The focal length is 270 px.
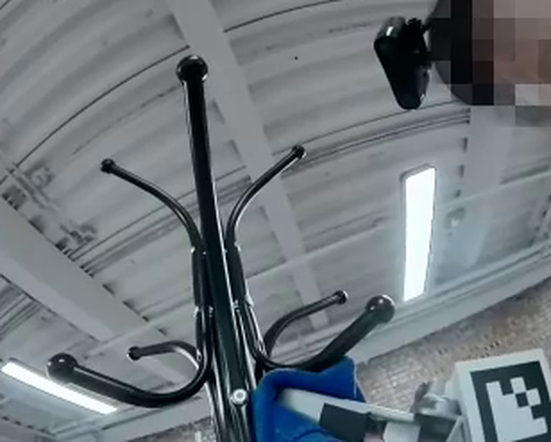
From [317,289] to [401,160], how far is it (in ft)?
3.876

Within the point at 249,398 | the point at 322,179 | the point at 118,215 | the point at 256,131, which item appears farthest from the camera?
the point at 322,179

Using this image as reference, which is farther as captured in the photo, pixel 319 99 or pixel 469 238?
pixel 469 238

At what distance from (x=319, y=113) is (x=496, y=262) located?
94.82 inches

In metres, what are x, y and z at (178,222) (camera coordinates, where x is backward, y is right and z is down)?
(-1.798, -0.643, -0.010)

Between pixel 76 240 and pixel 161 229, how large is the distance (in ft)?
1.973

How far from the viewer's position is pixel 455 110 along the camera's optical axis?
1808mm

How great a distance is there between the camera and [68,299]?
4.885ft

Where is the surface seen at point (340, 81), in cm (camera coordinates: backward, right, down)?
(-159.0, 36.2, -81.6)

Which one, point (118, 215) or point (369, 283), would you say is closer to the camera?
point (118, 215)

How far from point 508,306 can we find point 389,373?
161.0cm

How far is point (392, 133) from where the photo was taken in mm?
1835

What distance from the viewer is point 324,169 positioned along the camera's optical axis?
1.873 metres

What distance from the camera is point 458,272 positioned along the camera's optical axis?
104.43 inches

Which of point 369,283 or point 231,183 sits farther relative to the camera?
point 369,283

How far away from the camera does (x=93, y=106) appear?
1.321m

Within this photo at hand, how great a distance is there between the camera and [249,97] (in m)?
1.311

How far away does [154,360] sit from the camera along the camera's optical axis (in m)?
1.979

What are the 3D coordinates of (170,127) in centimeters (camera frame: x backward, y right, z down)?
(-150.3, -55.7, -53.2)

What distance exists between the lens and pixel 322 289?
2439 mm

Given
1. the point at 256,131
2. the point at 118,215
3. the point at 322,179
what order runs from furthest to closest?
1. the point at 322,179
2. the point at 118,215
3. the point at 256,131

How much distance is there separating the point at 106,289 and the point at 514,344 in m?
3.859

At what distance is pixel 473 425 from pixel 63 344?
301.5 centimetres
